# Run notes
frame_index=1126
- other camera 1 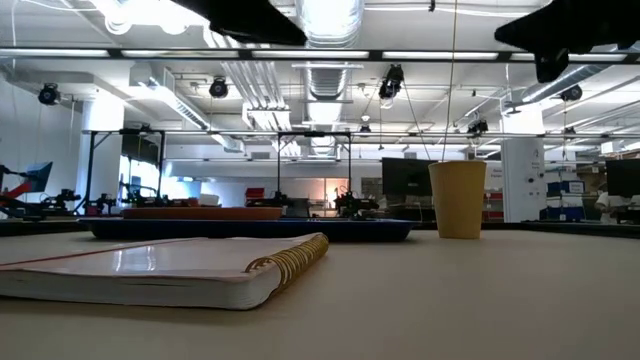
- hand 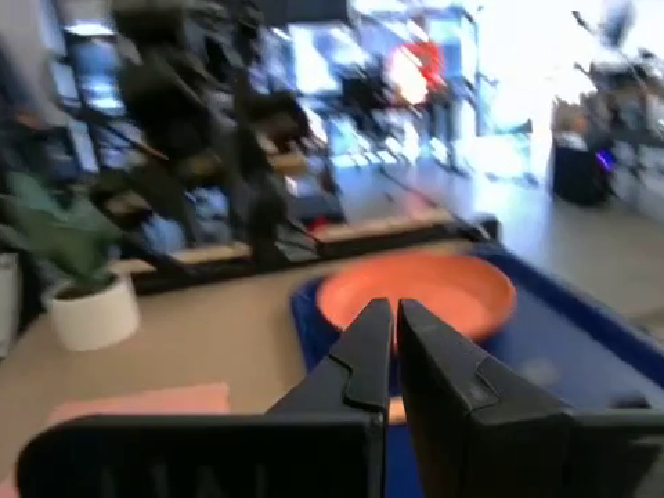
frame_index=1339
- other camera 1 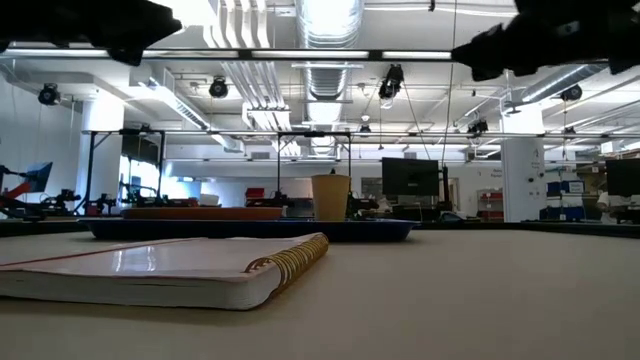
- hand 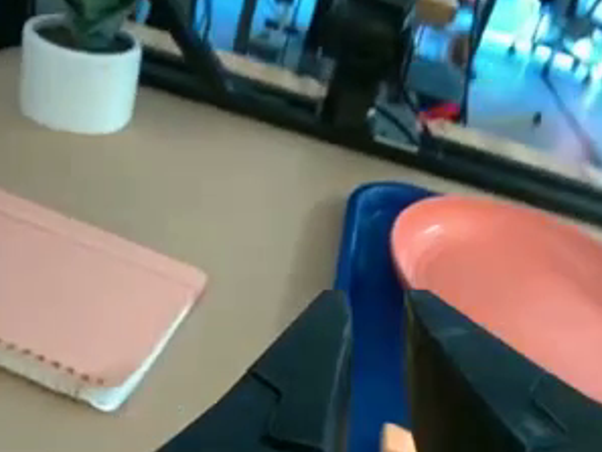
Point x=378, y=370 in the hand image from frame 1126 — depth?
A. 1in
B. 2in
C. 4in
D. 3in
D
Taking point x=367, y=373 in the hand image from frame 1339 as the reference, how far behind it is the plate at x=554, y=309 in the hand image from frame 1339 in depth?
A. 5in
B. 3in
A
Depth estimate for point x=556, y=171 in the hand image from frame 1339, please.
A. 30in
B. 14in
A
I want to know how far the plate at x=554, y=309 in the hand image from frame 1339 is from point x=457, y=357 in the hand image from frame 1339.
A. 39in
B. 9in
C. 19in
C
